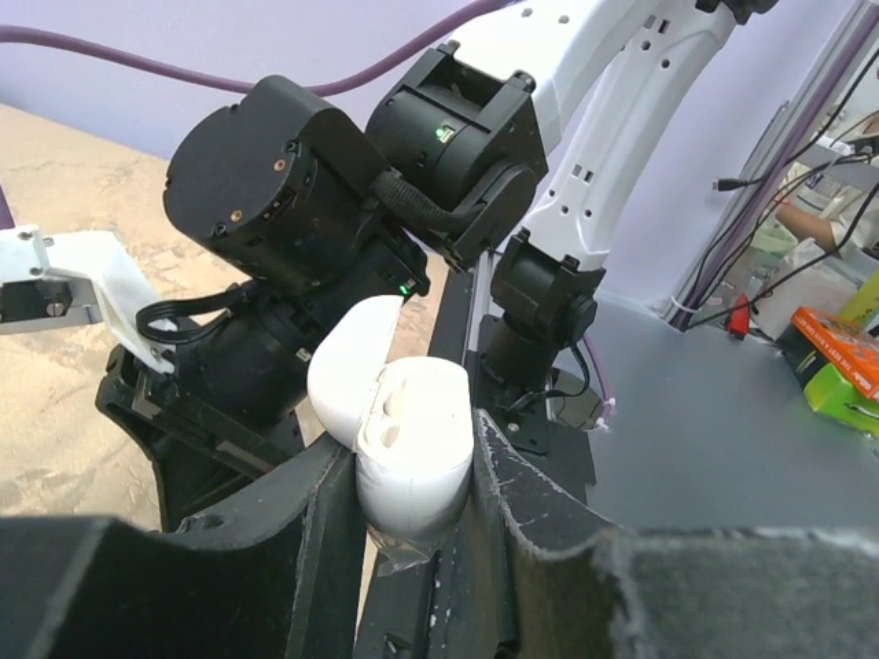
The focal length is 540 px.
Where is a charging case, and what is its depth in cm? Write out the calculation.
Pixel: (401, 412)
Edge pixels: (345, 445), (467, 386)
Span in the image = √((467 − 345)² + (445 − 386)²) = 136 px
True span ≈ 3.0 cm
Depth = focal length × true span / span in the image = 540 × 3.0 / 136 = 11.9 cm
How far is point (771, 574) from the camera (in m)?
0.032
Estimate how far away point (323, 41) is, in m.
0.644
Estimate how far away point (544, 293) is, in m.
0.431
